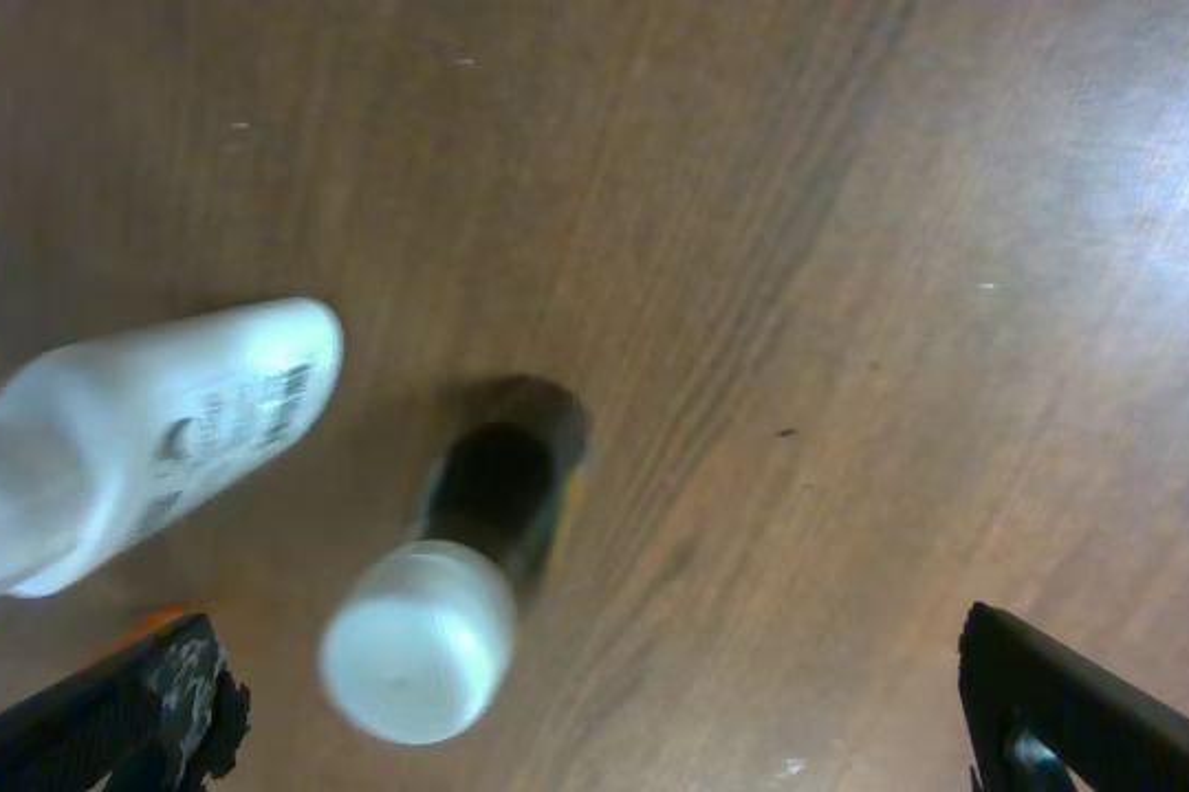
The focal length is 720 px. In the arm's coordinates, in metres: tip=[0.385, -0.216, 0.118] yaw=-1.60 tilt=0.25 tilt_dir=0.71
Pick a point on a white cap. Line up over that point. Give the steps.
White cap: pixel (421, 634)
Going straight down, the gripper lands at: (638, 411)
Offset right in the image ≈ -0.026 m
Offset up in the image ≈ -0.009 m
Image right, in the arm's axes = (cos(yaw), sin(yaw)) = (cos(-1.60), sin(-1.60)) = (-0.029, -1.000)
Image up, in the arm's axes = (-sin(yaw), cos(yaw)) = (1.000, -0.029)
Move = offset right * image right + offset up * image up = -0.026 * (-0.029, -1.000) + (-0.009) * (1.000, -0.029) = (-0.008, 0.026) m
Target = tip + move = (0.385, -0.216) + (-0.008, 0.026) = (0.377, -0.190) m
Length of the move = sqrt((-0.008)^2 + 0.026^2) = 0.027 m
Lined up to begin with (within 0.02 m)? 0.027 >= 0.02, so no
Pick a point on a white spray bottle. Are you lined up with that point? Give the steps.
White spray bottle: pixel (142, 416)
Going straight down, the gripper lands at: (638, 411)
Offset right in the image ≈ -0.092 m
Offset up in the image ≈ 0.017 m
Image right, in the arm's axes = (cos(yaw), sin(yaw)) = (cos(-1.60), sin(-1.60)) = (-0.029, -1.000)
Image up, in the arm's axes = (-sin(yaw), cos(yaw)) = (1.000, -0.029)
Move = offset right * image right + offset up * image up = -0.092 * (-0.029, -1.000) + 0.017 * (1.000, -0.029) = (0.020, 0.092) m
Target = tip + move = (0.385, -0.216) + (0.020, 0.092) = (0.405, -0.124) m
Length of the move = sqrt(0.020^2 + 0.092^2) = 0.094 m
Lined up (within 0.02 m)? 0.094 >= 0.02, so no
